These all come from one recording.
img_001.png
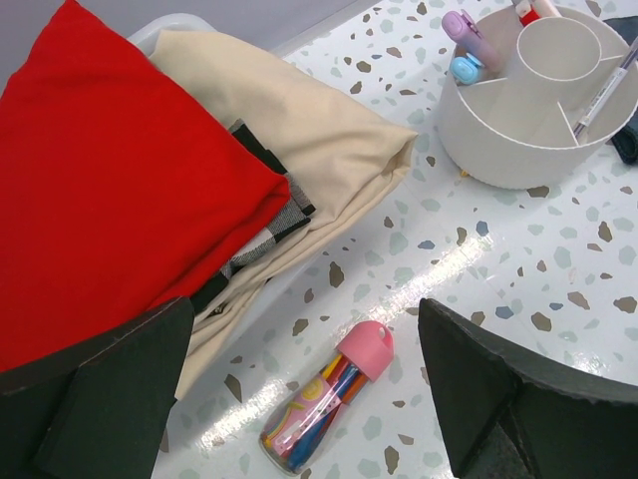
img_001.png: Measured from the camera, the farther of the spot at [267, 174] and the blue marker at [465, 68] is the blue marker at [465, 68].
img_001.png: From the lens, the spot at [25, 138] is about 0.26 m away.
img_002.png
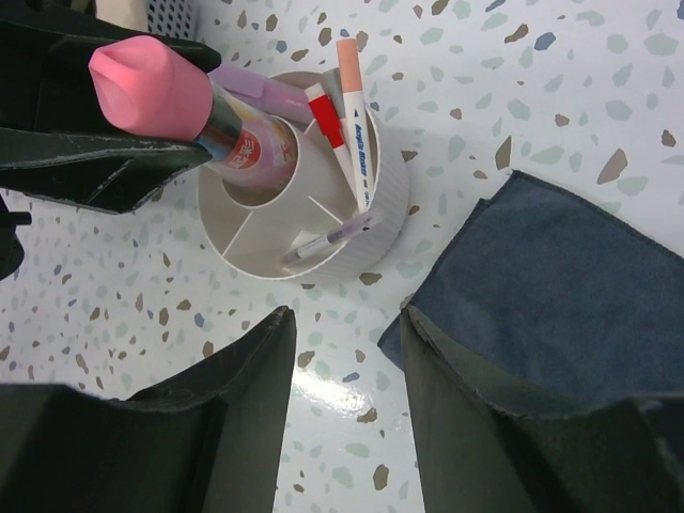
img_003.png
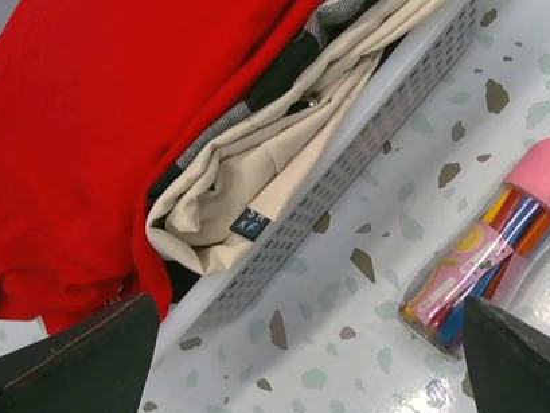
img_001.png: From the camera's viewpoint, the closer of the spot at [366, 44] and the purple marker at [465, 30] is the purple marker at [465, 30].
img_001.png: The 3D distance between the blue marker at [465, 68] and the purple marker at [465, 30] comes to 0.03 m.
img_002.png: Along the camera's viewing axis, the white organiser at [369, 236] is 0.29 m out.
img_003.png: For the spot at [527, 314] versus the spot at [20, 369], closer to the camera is the spot at [20, 369].
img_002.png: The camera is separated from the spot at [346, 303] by 0.36 m.
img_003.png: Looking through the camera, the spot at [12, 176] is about 0.35 m away.
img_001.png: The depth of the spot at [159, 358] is 0.12 m.
